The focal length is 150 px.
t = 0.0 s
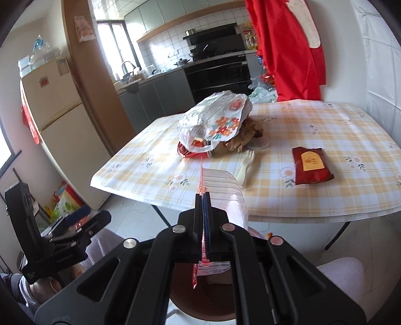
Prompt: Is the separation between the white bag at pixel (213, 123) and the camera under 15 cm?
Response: No.

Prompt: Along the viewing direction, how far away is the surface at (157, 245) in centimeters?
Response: 6.4 cm.

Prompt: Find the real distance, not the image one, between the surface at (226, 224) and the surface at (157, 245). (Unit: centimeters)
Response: 4.0 cm.

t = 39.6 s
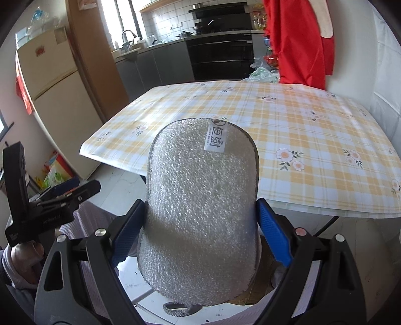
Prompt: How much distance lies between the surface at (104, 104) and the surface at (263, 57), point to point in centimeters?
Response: 160.5 cm.

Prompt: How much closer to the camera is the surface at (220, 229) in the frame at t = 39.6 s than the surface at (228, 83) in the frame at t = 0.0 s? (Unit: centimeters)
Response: 183.7 cm.

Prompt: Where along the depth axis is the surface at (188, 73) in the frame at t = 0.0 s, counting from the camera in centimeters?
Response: 198.5 cm.

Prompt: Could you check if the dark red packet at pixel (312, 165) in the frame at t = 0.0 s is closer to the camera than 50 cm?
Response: Yes.

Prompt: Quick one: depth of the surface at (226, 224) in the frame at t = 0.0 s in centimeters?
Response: 8.3 cm.

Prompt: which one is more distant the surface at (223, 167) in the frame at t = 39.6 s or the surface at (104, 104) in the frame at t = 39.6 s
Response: The surface at (104, 104) in the frame at t = 39.6 s.

